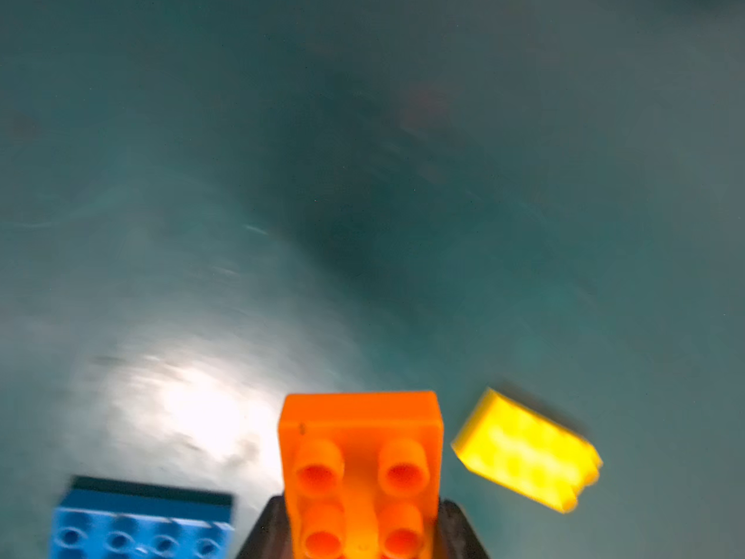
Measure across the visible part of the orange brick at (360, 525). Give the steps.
Actual size ≈ 2.9 cm
Endpoints: (290, 527), (433, 523)
Size in pixels = sqrt((433 - 290)^2 + (527 - 523)^2) = 143 px
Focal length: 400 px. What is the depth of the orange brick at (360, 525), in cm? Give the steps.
Distance from the camera = focal length * actual size / size in pixels = 400 * 2.9 / 143 = 8.1 cm
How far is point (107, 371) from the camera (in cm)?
14.2
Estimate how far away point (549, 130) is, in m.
0.147
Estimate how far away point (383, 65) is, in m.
0.130
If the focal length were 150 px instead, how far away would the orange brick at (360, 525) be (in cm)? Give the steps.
Distance from the camera = focal length * actual size / size in pixels = 150 * 2.9 / 143 = 3.0 cm
